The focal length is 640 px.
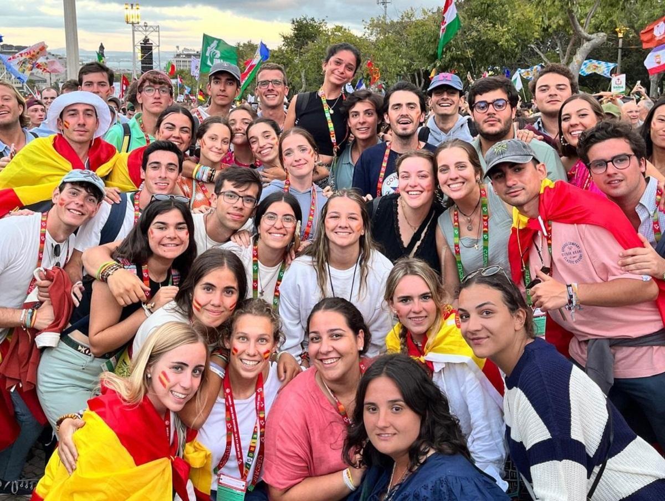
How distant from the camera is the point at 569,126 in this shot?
5.02 meters

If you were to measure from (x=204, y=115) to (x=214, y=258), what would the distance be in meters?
4.16

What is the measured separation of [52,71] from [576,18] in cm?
1561

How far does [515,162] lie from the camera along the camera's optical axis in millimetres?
3854

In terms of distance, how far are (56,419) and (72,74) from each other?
9353 millimetres

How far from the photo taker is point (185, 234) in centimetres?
439

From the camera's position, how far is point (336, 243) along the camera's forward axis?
449 centimetres

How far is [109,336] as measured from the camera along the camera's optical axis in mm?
4055

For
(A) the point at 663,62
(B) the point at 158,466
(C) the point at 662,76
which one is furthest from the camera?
(C) the point at 662,76

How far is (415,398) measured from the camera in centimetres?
303

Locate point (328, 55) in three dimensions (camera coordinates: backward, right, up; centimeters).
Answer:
(-669, -4, 203)

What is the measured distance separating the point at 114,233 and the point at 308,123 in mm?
2594

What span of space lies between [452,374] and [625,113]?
615cm

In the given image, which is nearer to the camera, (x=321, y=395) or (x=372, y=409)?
(x=372, y=409)

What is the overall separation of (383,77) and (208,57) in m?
30.3

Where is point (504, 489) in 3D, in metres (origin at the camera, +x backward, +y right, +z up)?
(-3.57, 0.95, -1.32)

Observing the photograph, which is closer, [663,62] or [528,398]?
[528,398]

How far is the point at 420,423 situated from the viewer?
305 centimetres

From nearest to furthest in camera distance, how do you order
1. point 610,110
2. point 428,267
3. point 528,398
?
point 528,398 → point 428,267 → point 610,110

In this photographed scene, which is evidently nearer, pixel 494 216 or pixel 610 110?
pixel 494 216

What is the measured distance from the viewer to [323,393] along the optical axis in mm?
3777

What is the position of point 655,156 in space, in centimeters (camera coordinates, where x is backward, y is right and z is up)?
(-475, 238, 69)

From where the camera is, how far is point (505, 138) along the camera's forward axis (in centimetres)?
529
